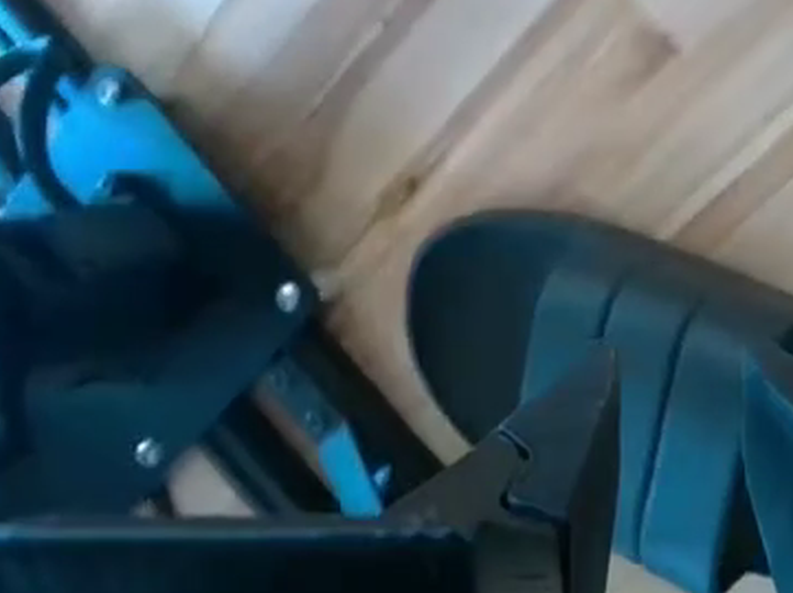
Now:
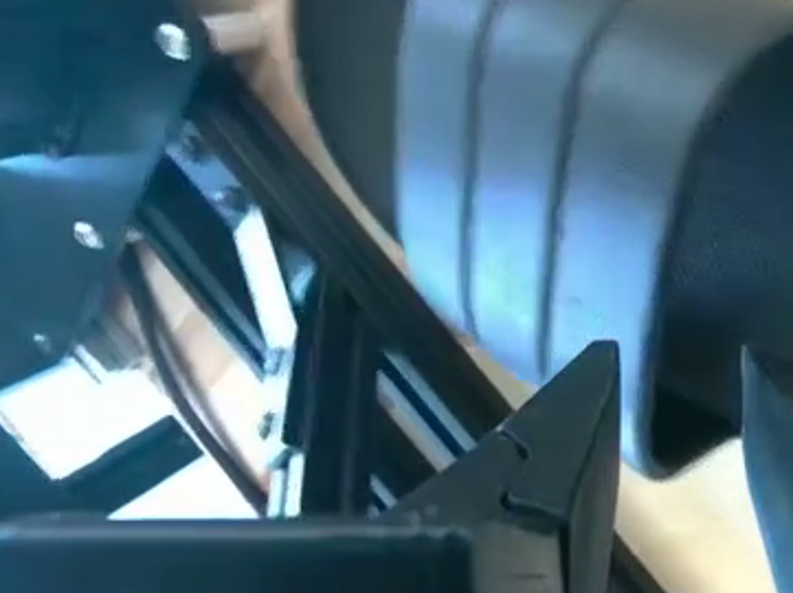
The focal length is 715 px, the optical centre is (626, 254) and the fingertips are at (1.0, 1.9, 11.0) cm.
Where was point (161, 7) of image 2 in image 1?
[279, 273]
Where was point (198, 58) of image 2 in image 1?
[304, 311]
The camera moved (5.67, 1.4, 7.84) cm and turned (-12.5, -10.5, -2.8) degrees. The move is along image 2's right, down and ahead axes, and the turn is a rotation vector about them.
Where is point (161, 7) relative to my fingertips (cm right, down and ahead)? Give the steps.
Match in image 1: (279, 273)
Lens distortion: small
With the camera's turn undone = (279, 273) rotated by (12.5, 10.5, 2.8) degrees = (428, 106)
Disparity in x = 428 - 161 = 267 px
Pixels from centre = 428 - 626 = -198 px
Depth = (focal length × move right - pixels from centre × move ahead) / disparity = (715 × 5.67 - (-198) × 7.84) / 267 = (4054.05 - (-1552.32)) / 267 = 5606.37 / 267 = 21.0 cm
Right of the camera ≈ -13.9 cm
Down from the camera ≈ -7.4 cm
Offset = (right, down, depth) - fingertips = (-13.9, -7.4, 21.0) - (1.0, 1.9, 11.0) = (-14.9, -9.3, 10.0) cm
Would closing now pinch that exact spot? no
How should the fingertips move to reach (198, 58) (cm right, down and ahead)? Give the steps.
Match in image 1: (304, 311)
Lens distortion: small
With the camera's turn undone = (304, 311) rotated by (12.5, 10.5, 2.8) degrees = (451, 143)
Disparity in x = 451 - 198 = 253 px
Pixels from centre = 451 - 626 = -175 px
Depth = (focal length × move right - pixels from centre × move ahead) / disparity = (715 × 5.67 - (-175) × 7.84) / 253 = (4054.05 - (-1372)) / 253 = 5426.05 / 253 = 21.4 cm
Right of the camera ≈ -13.0 cm
Down from the camera ≈ -6.0 cm
Offset = (right, down, depth) - fingertips = (-13.0, -6.0, 21.4) - (1.0, 1.9, 11.0) = (-14.0, -7.9, 10.4) cm
Would closing now pinch that exact spot? no
